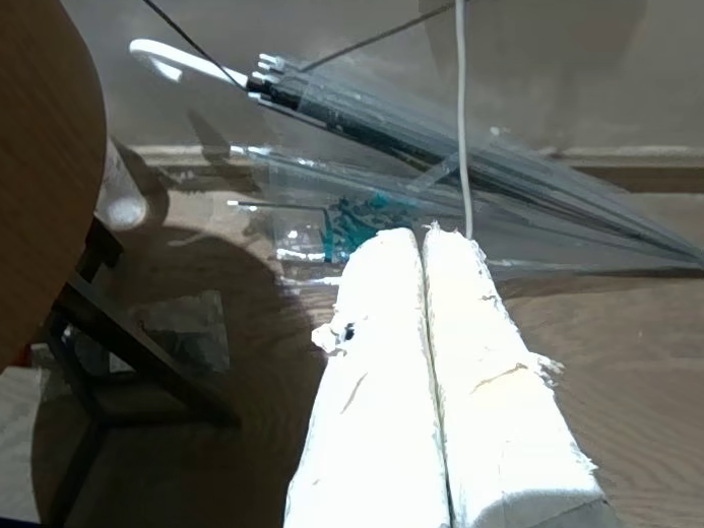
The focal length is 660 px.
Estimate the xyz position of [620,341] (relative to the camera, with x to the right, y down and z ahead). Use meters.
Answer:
(0.307, 0.090, 0.740)

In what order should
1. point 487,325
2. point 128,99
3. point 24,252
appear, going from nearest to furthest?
point 487,325
point 24,252
point 128,99

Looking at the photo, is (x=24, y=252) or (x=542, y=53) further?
(x=542, y=53)

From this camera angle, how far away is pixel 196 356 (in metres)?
0.779

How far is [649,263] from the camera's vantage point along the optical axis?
737 millimetres

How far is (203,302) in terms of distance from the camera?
2.637 ft

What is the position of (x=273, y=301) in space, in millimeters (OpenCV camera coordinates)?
(-96, 46, 801)

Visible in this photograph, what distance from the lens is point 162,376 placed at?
543 mm

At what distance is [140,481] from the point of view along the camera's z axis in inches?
28.78

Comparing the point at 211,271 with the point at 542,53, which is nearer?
the point at 542,53

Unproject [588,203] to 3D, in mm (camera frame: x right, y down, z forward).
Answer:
(251, -64, 695)

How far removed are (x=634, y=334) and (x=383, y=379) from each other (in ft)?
2.397

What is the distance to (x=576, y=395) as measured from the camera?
2.388 ft

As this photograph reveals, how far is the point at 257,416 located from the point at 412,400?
69.3 cm

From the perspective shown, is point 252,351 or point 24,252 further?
point 252,351

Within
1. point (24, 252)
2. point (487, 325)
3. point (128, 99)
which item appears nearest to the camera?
point (487, 325)

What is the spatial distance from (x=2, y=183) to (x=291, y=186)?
493mm

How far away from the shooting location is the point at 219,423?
72.7cm

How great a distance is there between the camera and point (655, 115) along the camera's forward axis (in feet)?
2.299

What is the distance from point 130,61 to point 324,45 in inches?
8.15

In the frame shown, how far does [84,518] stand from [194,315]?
10.14 inches

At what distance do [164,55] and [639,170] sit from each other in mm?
550

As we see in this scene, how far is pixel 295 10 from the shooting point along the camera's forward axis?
60.3 centimetres
